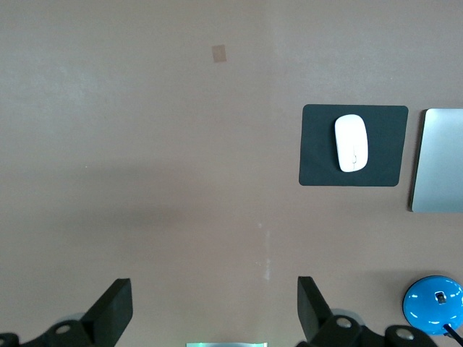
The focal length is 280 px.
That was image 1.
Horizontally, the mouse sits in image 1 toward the right.
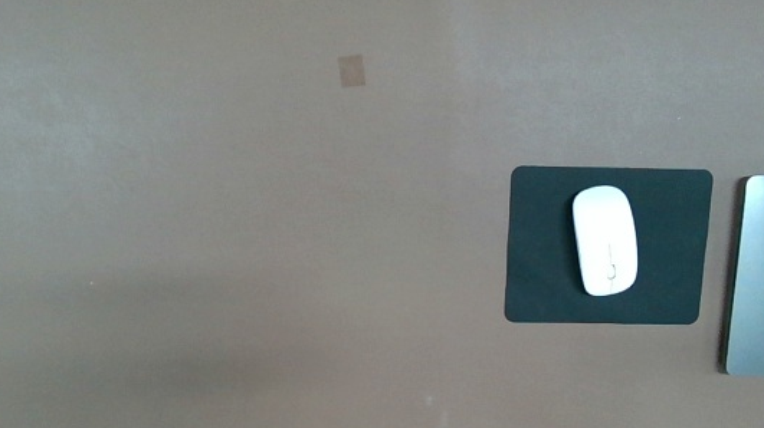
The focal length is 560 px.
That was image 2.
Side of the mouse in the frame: right.
